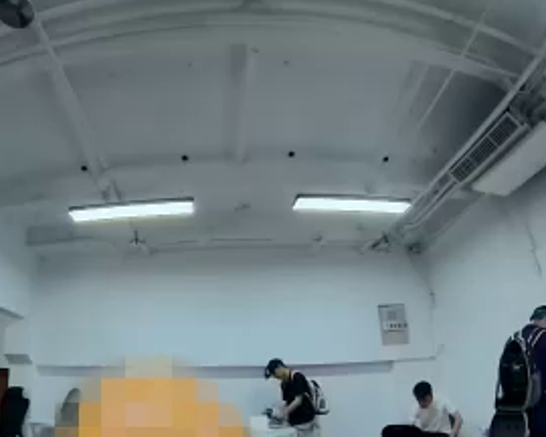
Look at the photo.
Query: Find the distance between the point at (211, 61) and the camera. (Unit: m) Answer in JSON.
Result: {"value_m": 2.68}
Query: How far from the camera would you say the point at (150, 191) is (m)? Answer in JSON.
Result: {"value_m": 3.78}
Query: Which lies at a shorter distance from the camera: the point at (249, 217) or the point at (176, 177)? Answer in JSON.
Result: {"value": "point at (176, 177)"}
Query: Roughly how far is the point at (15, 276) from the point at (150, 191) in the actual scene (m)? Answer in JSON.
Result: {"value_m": 2.31}
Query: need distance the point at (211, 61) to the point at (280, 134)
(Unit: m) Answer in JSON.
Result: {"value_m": 1.08}
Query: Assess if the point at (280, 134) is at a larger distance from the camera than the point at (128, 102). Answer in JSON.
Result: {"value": true}
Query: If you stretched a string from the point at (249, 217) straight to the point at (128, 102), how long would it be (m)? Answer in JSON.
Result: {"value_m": 2.30}
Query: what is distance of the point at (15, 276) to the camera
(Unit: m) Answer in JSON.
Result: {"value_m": 3.26}
